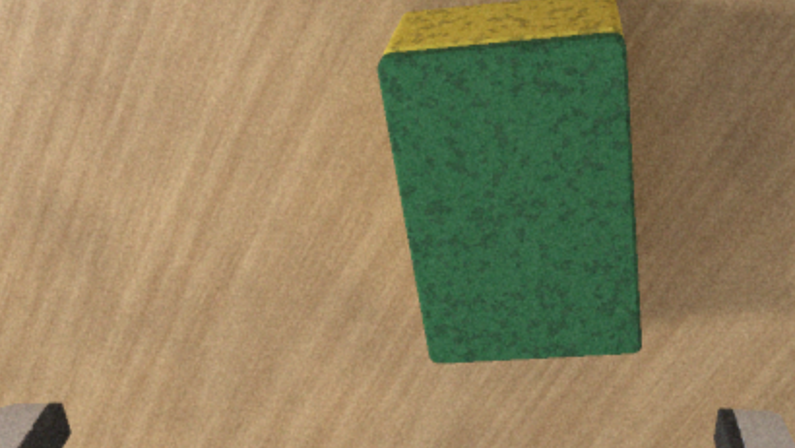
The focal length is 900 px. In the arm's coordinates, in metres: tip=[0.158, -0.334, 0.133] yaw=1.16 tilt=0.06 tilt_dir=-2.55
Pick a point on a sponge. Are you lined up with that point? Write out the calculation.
Sponge: at (516, 177)
Going straight down, the gripper lands at: (452, 145)
Offset right in the picture ≈ 0.015 m
Offset up in the picture ≈ -0.009 m
Picture right, in the arm's axes = (cos(yaw), sin(yaw)) = (cos(1.16), sin(1.16)) = (0.399, 0.917)
Picture up, in the arm's axes = (-sin(yaw), cos(yaw)) = (-0.917, 0.399)
Move = offset right × picture right + offset up × picture up = 0.015 × (0.399, 0.917) + (-0.009) × (-0.917, 0.399) = (0.014, 0.010) m
Target = tip + move = (0.158, -0.334) + (0.014, 0.010) = (0.172, -0.324) m
Distance to move = √(0.014² + 0.010²) = 0.017 m
Lined up (within 0.02 m)? 0.017 < 0.02, so yes
